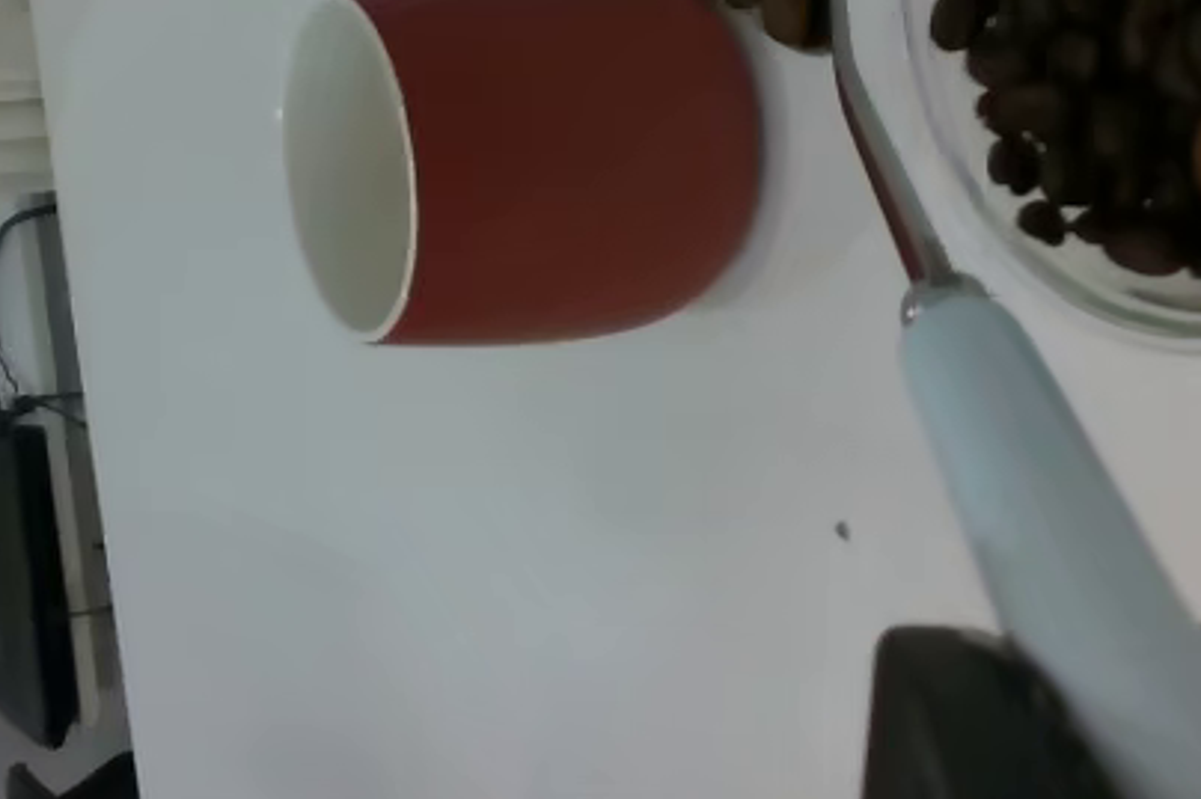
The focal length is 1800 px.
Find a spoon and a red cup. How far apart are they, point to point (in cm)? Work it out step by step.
Spoon: at (1107, 577), depth ≈ 11.3 cm
Red cup: at (527, 123), depth ≈ 37.6 cm
Difference across the image ≈ 5.1 cm
Depth difference = 37.6 - 11.3 = 26.3 cm
Straight-line distance = √(difference across the image² + depth difference²) = √(5.1² + 26.3²) = 26.8 cm
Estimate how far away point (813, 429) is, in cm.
40.4
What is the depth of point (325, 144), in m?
0.431
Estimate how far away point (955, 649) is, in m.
0.118
